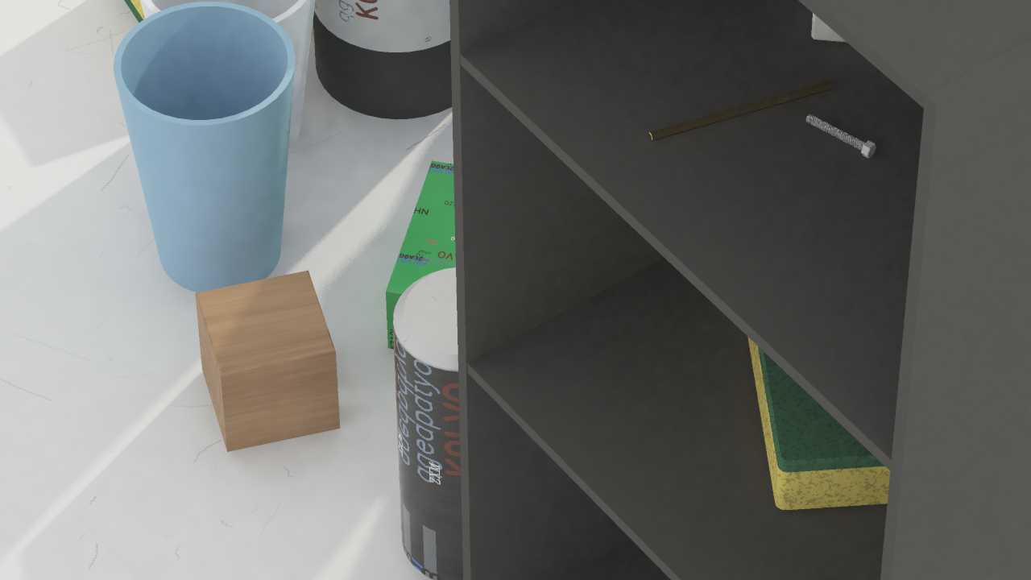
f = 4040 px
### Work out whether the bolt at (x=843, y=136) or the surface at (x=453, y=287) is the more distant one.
surface at (x=453, y=287)

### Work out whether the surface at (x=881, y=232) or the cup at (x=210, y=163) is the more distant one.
cup at (x=210, y=163)

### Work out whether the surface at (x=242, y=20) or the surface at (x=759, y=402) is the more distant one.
surface at (x=242, y=20)

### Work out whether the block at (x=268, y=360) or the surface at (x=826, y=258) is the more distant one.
block at (x=268, y=360)

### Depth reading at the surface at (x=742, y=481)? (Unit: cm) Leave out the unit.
141

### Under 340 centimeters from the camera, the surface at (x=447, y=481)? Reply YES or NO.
YES

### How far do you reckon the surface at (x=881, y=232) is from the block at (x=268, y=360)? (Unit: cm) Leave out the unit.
39

